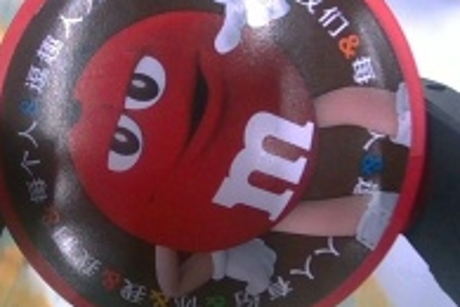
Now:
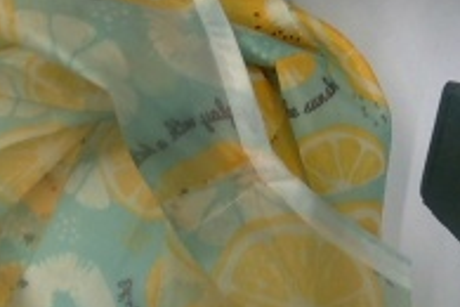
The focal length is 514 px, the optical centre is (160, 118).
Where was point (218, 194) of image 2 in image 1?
hidden
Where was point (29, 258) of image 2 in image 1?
hidden
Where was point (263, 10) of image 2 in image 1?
hidden
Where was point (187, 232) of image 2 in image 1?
hidden
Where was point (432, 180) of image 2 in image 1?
on the gripper
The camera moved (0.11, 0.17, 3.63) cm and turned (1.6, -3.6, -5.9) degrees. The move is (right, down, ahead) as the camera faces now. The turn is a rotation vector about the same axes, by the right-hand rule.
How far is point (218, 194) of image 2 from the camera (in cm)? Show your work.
Same point in image 1: hidden, so can't triangulate
Depth by eye ~ 13.9 cm
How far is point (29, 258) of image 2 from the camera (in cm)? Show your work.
Same point in image 1: hidden, so can't triangulate
Depth by eye ~ 21.1 cm
